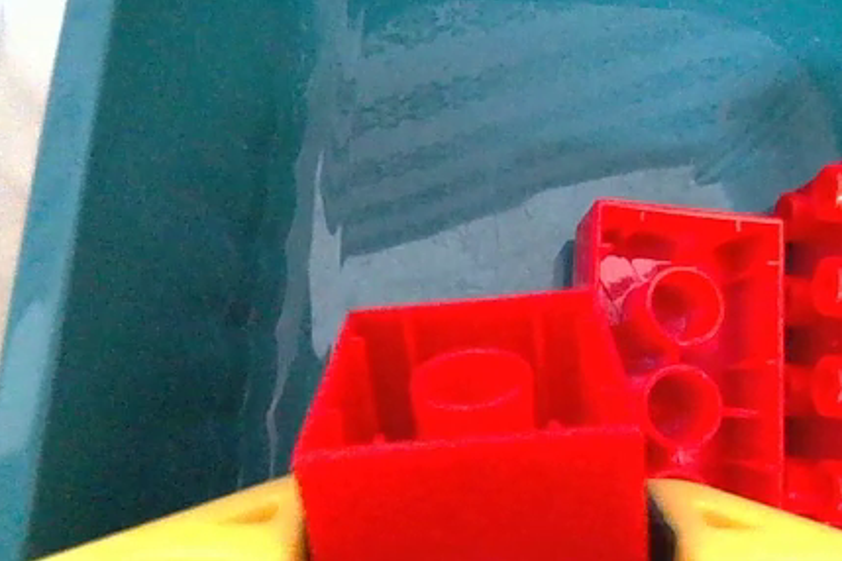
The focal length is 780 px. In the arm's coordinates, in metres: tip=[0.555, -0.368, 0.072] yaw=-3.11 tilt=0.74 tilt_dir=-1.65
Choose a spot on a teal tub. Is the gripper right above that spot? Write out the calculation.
Teal tub: at (165, 71)
Where the gripper would land: (492, 515)
Gap right in the picture ≈ -0.043 m
Gap up in the picture ≈ 0.055 m
Picture right, in the arm's axes = (cos(yaw), sin(yaw)) = (cos(-3.11), sin(-3.11)) = (-1.000, -0.032)
Picture up, in the arm's axes = (-sin(yaw), cos(yaw)) = (0.032, -1.000)
Move = gap right × picture right + gap up × picture up = -0.043 × (-1.000, -0.032) + 0.055 × (0.032, -1.000) = (0.045, -0.054) m
Target = tip + move = (0.555, -0.368) + (0.045, -0.054) = (0.600, -0.422) m
Length of the move = √(0.045² + (-0.054)²) = 0.070 m
Lined up (within 0.02 m)? 0.070 ≥ 0.02, so no
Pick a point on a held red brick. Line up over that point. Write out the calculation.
Held red brick: at (460, 414)
Where the gripper would land: (492, 515)
Gap right in the picture ≈ -0.005 m
Gap up in the picture ≈ 0.011 m
Picture right, in the arm's axes = (cos(yaw), sin(yaw)) = (cos(-3.11), sin(-3.11)) = (-1.000, -0.032)
Picture up, in the arm's axes = (-sin(yaw), cos(yaw)) = (0.032, -1.000)
Move = gap right × picture right + gap up × picture up = -0.005 × (-1.000, -0.032) + 0.011 × (0.032, -1.000) = (0.005, -0.011) m
Target = tip + move = (0.555, -0.368) + (0.005, -0.011) = (0.560, -0.379) m
Length of the move = √(0.005² + (-0.011)²) = 0.012 m
Lined up before the move (within 0.02 m)? 0.012 < 0.02, so yes
